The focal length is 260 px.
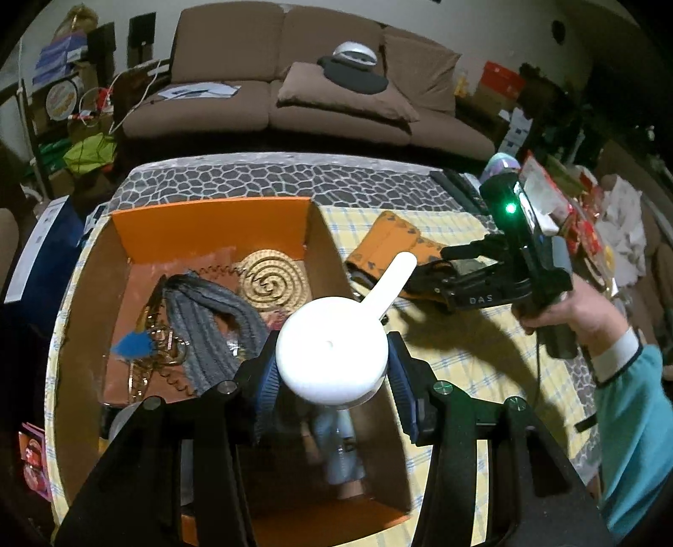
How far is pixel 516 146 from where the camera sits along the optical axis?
156.2cm

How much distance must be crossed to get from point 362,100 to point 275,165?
597mm

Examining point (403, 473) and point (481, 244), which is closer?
point (403, 473)

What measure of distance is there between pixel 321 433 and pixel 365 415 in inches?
1.54

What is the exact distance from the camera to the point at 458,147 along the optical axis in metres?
1.129

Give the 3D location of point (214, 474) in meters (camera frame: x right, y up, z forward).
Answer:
(-0.028, -0.046, 0.042)

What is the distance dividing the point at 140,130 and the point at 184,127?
194mm

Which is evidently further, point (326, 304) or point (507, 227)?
point (507, 227)

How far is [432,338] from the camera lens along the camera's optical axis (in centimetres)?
30.4

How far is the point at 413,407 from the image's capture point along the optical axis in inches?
2.84

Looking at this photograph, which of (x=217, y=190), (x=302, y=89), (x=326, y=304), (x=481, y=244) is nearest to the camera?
(x=326, y=304)

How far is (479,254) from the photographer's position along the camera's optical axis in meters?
0.288

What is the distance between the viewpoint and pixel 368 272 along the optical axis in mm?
319

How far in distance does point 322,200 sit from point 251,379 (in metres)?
0.390

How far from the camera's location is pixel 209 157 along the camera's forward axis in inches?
18.16

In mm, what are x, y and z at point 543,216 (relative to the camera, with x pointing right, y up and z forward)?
(485, 133, 459)

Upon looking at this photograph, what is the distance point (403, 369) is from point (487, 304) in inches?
6.21

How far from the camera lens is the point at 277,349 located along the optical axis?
0.097 m

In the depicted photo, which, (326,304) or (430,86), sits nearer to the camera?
(326,304)

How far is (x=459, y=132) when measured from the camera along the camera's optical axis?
3.662 feet

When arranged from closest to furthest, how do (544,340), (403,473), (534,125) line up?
(403,473) < (544,340) < (534,125)

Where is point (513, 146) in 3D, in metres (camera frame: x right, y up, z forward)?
(1.424, 1.015, 1.558)

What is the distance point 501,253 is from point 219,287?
11.54 inches
